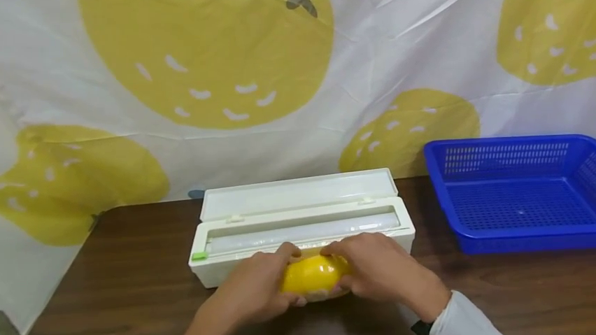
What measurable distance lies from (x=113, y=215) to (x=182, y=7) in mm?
510

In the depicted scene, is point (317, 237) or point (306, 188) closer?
point (317, 237)

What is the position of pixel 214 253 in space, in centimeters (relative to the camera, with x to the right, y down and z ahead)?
(-12.3, 14.2, 57.5)

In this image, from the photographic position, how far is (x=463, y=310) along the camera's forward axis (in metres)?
0.377

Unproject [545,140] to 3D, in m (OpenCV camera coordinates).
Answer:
(0.504, -0.059, 0.665)

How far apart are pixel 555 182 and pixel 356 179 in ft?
1.398

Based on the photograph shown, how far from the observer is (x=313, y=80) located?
22.01 inches

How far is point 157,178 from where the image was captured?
2.370ft

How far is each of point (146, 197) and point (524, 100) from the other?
774mm

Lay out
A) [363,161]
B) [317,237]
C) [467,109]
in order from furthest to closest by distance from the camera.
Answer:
[363,161] > [467,109] > [317,237]

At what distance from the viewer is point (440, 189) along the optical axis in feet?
1.872

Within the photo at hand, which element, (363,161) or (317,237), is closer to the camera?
(317,237)

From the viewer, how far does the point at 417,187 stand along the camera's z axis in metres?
0.753

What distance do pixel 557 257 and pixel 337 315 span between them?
1.254ft

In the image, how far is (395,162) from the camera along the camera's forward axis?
0.723 metres

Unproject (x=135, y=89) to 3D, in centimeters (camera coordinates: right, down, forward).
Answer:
(-23.3, -12.7, 56.6)

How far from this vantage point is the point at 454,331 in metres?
0.370

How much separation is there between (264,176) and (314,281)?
28.8 cm

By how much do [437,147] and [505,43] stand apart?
0.235 meters

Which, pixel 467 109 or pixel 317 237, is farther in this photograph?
pixel 467 109

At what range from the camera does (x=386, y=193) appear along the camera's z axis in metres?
0.617

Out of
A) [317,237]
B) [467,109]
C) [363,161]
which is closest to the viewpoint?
[317,237]

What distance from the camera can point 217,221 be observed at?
0.617 meters
